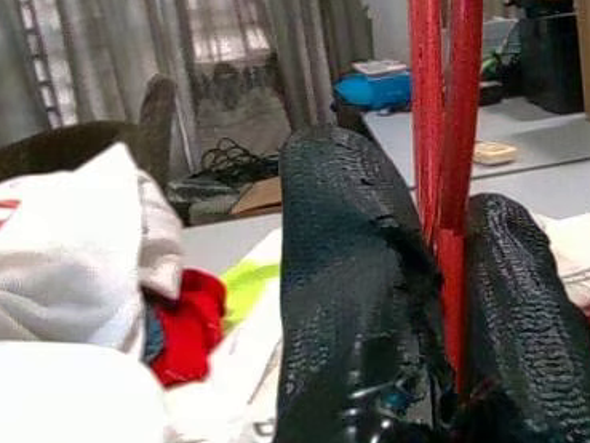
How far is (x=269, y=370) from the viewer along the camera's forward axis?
0.38 metres

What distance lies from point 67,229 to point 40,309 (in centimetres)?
4.7

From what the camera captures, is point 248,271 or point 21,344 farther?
point 248,271

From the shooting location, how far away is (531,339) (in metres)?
0.06

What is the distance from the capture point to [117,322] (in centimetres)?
36.2

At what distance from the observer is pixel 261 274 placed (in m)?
0.56

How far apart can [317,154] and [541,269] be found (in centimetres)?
3.1

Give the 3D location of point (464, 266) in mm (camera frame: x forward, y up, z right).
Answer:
(76, -5, 20)

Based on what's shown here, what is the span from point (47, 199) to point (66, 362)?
0.14 m

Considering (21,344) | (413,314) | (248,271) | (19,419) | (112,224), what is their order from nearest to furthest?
(413,314), (19,419), (21,344), (112,224), (248,271)

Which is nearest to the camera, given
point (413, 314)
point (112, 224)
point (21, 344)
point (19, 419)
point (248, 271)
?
point (413, 314)

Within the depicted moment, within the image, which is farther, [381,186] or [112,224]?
[112,224]

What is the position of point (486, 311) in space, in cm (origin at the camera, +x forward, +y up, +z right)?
(6.7, -0.9, 2.0)

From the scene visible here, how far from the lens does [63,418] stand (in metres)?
0.23

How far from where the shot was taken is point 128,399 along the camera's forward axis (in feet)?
0.83

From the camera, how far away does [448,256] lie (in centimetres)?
7.9

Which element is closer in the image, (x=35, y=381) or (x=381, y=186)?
(x=381, y=186)

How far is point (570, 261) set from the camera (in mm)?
410

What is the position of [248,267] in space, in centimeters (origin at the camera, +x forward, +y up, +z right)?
(57.6, -3.9, -3.9)

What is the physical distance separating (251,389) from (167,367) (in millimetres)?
49

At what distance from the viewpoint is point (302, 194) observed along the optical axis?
7.9 centimetres
